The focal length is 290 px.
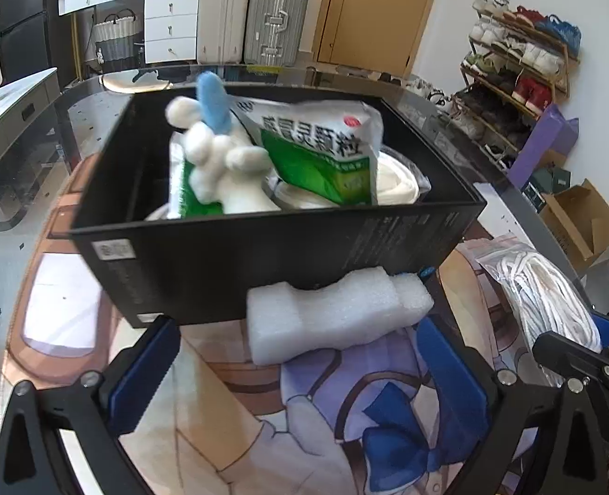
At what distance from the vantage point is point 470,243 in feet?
0.699

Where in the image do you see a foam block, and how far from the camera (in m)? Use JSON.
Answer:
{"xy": [329, 315], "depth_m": 0.114}

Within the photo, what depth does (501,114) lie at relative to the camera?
1.192 meters

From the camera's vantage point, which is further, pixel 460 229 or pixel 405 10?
pixel 405 10

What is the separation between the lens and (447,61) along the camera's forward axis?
167.9 centimetres

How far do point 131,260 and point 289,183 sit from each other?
0.082 m

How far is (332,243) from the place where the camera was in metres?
0.106

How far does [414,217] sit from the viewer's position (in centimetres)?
10.7

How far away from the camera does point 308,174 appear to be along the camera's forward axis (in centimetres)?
12.5

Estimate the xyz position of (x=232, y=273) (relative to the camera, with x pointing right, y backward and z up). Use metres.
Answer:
(-0.027, -0.105, -0.010)

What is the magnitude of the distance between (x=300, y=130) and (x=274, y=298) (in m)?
0.067

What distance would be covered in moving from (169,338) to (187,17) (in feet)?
6.149

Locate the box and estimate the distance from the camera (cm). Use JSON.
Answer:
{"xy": [255, 260], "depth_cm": 10.2}

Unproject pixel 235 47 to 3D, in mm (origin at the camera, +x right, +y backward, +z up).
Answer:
(-424, -1400, 1226)

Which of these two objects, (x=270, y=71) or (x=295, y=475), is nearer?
(x=295, y=475)

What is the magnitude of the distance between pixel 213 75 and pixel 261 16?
5.662 ft

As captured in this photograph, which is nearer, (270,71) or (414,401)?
(414,401)

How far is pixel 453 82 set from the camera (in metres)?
1.683

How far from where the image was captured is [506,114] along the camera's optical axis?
3.859 ft
